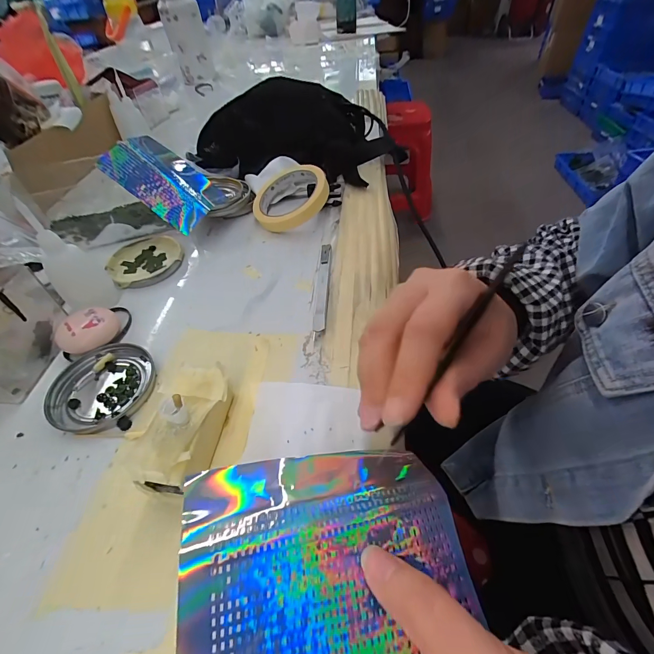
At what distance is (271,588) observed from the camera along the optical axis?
5.33 inches

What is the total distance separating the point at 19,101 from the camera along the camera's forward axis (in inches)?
18.25

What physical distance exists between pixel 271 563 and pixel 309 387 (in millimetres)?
134

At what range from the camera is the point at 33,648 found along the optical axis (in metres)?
0.171

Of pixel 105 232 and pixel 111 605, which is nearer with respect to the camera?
pixel 111 605

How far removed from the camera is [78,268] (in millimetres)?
306

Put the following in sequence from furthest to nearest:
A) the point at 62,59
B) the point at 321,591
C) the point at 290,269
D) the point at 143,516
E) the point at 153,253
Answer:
the point at 62,59
the point at 153,253
the point at 290,269
the point at 143,516
the point at 321,591

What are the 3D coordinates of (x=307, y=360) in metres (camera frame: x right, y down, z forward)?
(-0.016, 0.028, 0.281)

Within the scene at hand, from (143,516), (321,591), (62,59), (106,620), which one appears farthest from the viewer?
(62,59)

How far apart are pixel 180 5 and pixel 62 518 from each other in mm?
1093

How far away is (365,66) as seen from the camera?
1.045m

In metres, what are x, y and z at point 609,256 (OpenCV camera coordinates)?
(0.213, -0.053, 0.252)

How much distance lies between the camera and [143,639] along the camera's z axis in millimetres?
172

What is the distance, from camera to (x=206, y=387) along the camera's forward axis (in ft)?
0.750

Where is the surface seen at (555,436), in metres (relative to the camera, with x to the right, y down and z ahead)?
(0.167, 0.080, 0.245)

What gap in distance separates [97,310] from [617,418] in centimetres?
40.3

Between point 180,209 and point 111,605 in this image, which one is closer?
point 111,605

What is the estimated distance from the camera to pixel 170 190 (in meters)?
0.375

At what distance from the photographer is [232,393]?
0.864ft

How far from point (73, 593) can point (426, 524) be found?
19.7 centimetres

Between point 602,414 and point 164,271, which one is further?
point 164,271

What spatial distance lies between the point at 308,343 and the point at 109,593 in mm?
201

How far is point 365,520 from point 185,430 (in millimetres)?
121
